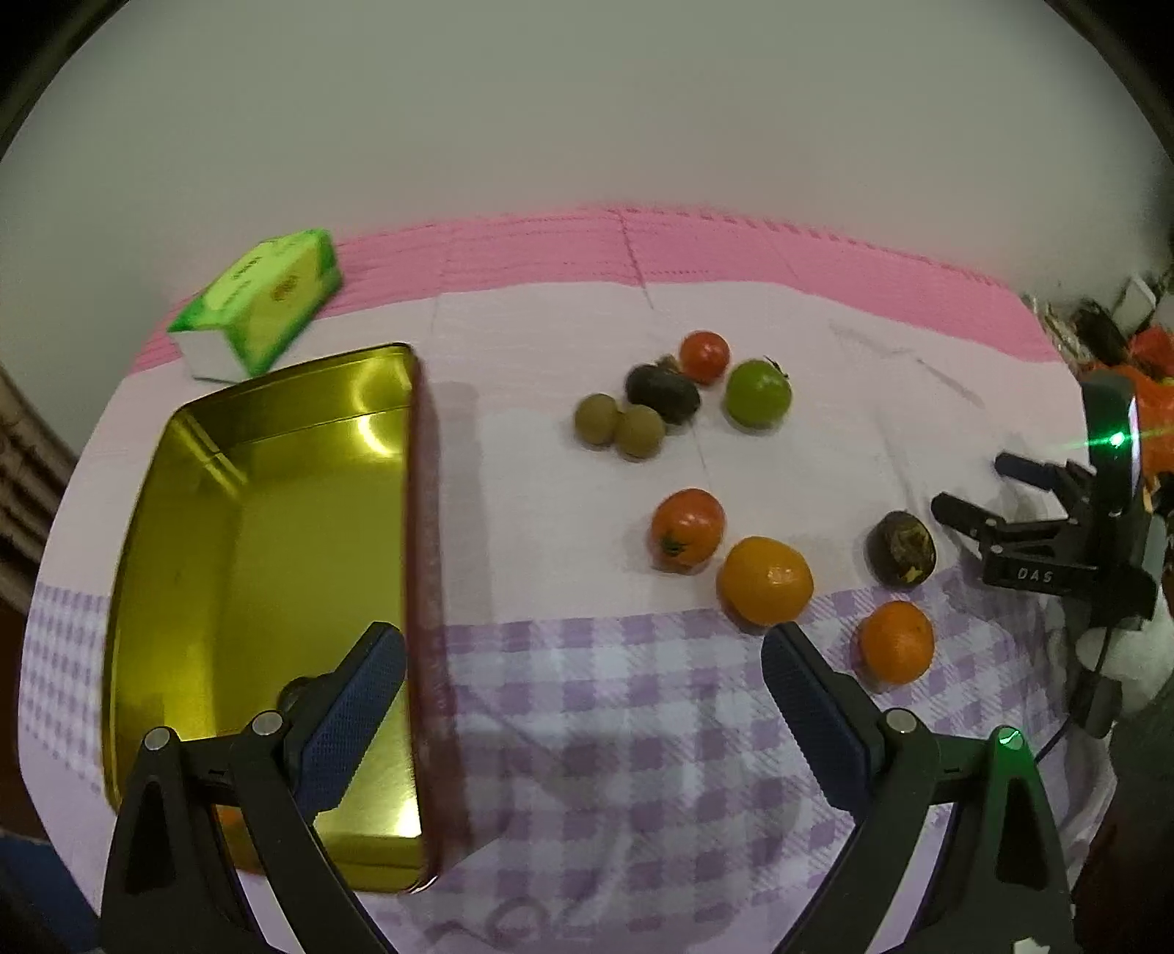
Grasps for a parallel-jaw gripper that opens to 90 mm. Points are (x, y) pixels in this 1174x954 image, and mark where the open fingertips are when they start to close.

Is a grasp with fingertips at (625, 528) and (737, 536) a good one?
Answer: Yes

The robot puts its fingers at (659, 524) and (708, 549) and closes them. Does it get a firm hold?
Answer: No

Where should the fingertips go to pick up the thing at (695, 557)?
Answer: [[630, 512], [736, 561]]

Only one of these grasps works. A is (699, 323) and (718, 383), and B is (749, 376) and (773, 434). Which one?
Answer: B

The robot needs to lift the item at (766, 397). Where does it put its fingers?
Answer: [[704, 405], [798, 402]]

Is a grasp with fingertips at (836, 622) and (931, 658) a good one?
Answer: Yes

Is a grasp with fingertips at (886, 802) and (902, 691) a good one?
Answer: No

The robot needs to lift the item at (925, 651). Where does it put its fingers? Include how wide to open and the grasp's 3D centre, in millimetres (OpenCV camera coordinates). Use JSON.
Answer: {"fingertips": [[865, 590], [903, 709]], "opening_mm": 62, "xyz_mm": [139, 70, 166]}

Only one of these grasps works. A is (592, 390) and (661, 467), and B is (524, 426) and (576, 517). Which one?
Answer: A

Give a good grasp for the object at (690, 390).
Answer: [[564, 412], [707, 416]]

